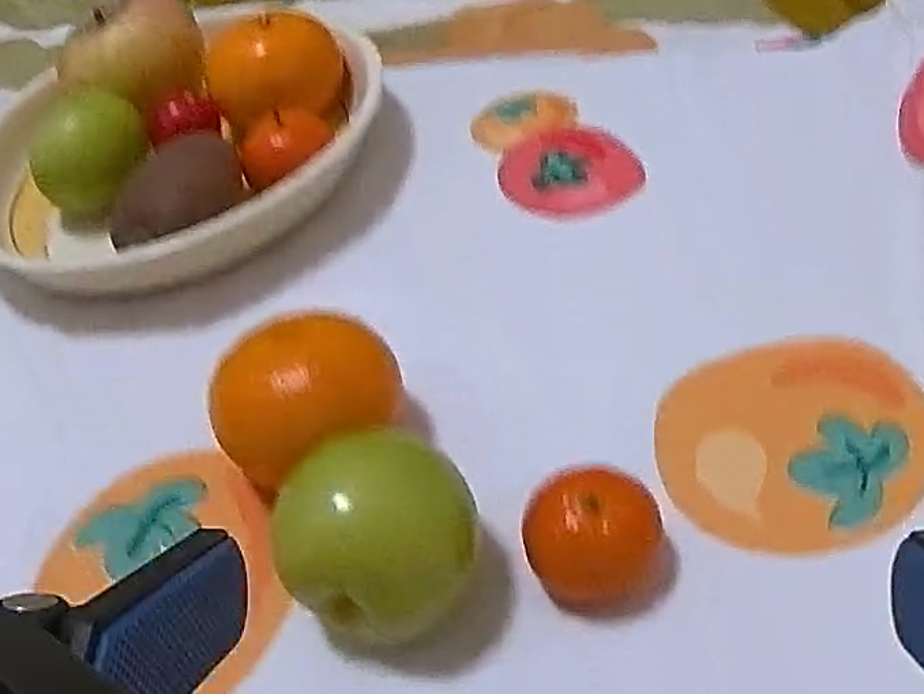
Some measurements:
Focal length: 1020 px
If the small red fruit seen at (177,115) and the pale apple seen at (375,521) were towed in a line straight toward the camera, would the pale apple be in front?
Yes.

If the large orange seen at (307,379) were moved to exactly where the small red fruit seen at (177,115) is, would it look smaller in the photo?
Yes.

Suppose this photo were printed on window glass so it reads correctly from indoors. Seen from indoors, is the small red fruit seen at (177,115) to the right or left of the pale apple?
Left.

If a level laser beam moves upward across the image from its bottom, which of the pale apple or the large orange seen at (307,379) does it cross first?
The pale apple.

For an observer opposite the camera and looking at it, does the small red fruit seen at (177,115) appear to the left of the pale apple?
No.

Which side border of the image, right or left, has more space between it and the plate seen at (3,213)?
Right.

